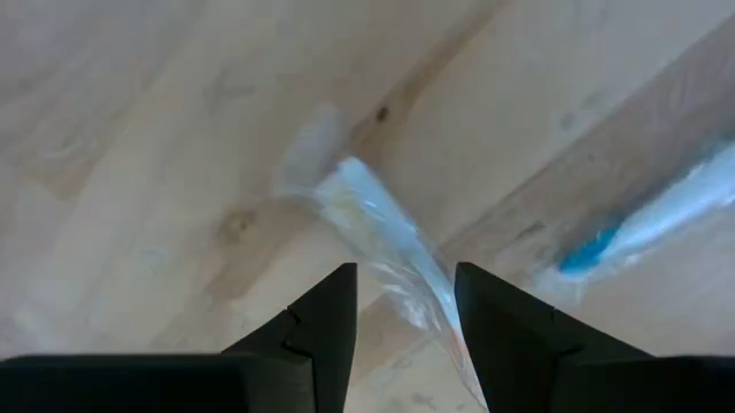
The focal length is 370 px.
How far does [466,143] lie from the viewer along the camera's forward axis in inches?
4.18

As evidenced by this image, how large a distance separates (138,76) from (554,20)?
0.107 metres

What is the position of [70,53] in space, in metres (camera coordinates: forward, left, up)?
(0.094, 0.077, 0.040)

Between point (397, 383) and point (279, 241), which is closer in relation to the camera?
point (279, 241)

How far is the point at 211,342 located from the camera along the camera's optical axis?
0.150m

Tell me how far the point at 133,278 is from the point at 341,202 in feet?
0.271

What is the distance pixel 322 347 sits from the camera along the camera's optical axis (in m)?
0.063

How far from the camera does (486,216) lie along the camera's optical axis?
11.9cm

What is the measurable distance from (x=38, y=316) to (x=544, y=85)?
0.642ft

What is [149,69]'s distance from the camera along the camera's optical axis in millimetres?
96

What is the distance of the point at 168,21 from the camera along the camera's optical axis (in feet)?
0.297

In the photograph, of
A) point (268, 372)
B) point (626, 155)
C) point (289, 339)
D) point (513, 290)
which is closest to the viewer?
point (268, 372)

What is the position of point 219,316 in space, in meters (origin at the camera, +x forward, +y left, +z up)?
(0.142, 0.058, -0.041)

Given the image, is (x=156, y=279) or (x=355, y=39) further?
(x=156, y=279)

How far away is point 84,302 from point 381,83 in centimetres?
13.7

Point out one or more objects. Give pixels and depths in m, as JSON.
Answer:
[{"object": "wrapped brush", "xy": [379, 246], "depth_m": 0.127}]

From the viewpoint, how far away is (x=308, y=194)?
0.115 meters

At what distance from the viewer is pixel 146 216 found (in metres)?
0.120
